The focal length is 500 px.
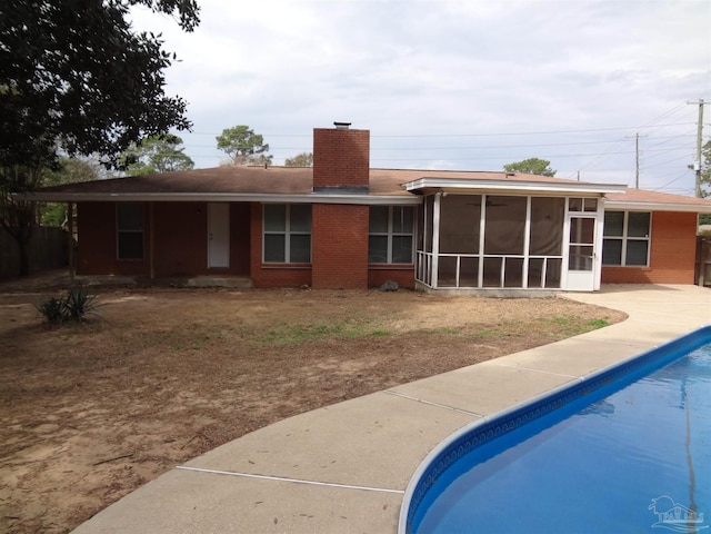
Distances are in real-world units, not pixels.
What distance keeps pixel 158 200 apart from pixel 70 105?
4437 mm

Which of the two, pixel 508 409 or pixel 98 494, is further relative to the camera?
pixel 508 409

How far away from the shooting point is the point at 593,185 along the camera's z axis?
44.4 feet

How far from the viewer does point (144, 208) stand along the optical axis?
52.0ft

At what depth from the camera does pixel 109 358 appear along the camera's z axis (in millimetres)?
6801

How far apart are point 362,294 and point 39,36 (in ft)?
29.9

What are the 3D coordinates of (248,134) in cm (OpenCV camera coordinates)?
(-1324, -1640, 6206)

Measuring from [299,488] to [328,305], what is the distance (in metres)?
8.60

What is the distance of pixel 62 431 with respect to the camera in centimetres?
436

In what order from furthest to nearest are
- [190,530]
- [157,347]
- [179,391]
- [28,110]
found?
1. [28,110]
2. [157,347]
3. [179,391]
4. [190,530]

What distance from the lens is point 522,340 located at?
8336mm

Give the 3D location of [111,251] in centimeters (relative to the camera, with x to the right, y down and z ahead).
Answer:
(-767, -47, 1580)

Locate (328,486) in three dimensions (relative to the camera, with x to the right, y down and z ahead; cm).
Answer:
(-18, 146, 335)

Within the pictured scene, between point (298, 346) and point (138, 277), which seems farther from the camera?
point (138, 277)

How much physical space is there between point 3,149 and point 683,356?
46.6ft

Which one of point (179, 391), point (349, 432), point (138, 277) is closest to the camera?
point (349, 432)

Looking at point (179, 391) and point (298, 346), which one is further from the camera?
point (298, 346)

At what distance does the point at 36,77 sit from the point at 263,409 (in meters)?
8.84

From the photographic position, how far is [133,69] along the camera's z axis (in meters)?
9.62

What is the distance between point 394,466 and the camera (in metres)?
3.66

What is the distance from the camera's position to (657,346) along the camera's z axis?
7781mm

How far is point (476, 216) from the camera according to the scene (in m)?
14.4

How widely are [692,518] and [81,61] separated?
11.3 m
